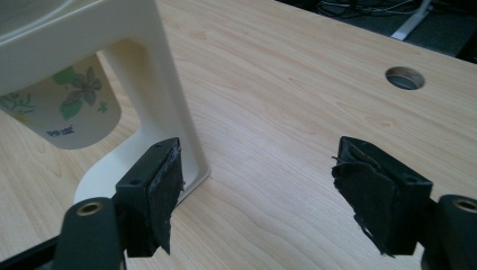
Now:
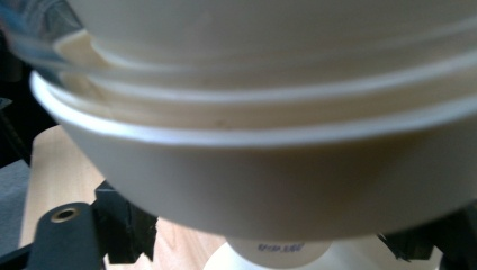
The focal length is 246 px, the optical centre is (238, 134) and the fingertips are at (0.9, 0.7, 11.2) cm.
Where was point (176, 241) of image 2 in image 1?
[60, 169]
